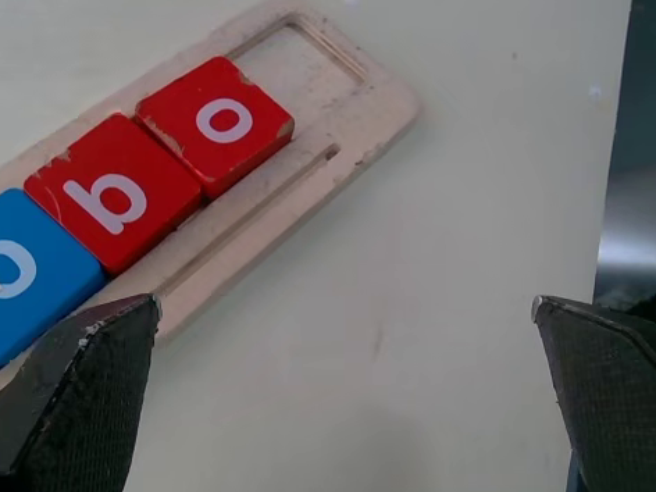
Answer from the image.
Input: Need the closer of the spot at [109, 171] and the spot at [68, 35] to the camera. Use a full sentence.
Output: Of the spot at [109, 171] and the spot at [68, 35], nearest the camera position is the spot at [109, 171].
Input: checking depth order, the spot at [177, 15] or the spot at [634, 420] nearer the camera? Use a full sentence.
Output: Out of the spot at [177, 15] and the spot at [634, 420], closest to the camera is the spot at [634, 420].
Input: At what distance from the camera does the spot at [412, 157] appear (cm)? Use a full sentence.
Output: The camera sees the spot at [412, 157] at a depth of 16.1 centimeters.
